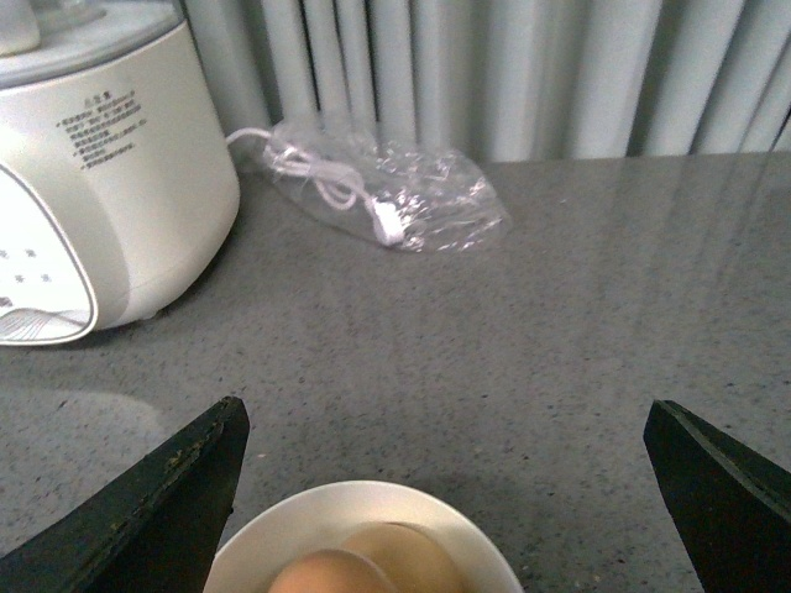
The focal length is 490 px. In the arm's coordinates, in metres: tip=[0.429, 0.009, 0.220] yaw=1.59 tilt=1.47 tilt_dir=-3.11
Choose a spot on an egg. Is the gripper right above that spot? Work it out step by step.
Egg: pixel (413, 561)
Where the gripper would land: below the picture
Gap right in the picture ≈ -0.012 m
Gap up in the picture ≈ 0.017 m
Picture right, in the arm's axes = (cos(yaw), sin(yaw)) = (cos(1.59), sin(1.59)) = (-0.019, 1.000)
Picture up, in the arm's axes = (-sin(yaw), cos(yaw)) = (-1.000, -0.019)
Move = gap right × picture right + gap up × picture up = -0.012 × (-0.019, 1.000) + 0.017 × (-1.000, -0.019) = (-0.017, -0.012) m
New position = tip + move = (0.429, 0.009) + (-0.017, -0.012) = (0.412, -0.003) m
Distance to move = √((-0.017)² + (-0.012)²) = 0.021 m
Lined up (within 0.02 m)? 0.021 ≥ 0.02, so no
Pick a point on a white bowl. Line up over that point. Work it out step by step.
White bowl: pixel (314, 519)
Where the gripper would land: below the picture
Gap right in the picture ≈ -0.049 m
Gap up in the picture ≈ 0.035 m
Picture right, in the arm's axes = (cos(yaw), sin(yaw)) = (cos(1.59), sin(1.59)) = (-0.019, 1.000)
Picture up, in the arm's axes = (-sin(yaw), cos(yaw)) = (-1.000, -0.019)
Move = gap right × picture right + gap up × picture up = -0.049 × (-0.019, 1.000) + 0.035 × (-1.000, -0.019) = (-0.034, -0.050) m
New position = tip + move = (0.429, 0.009) + (-0.034, -0.050) = (0.395, -0.041) m
Distance to move = √((-0.034)² + (-0.050)²) = 0.060 m
Lined up before the move (within 0.02 m)? 0.060 ≥ 0.02, so no
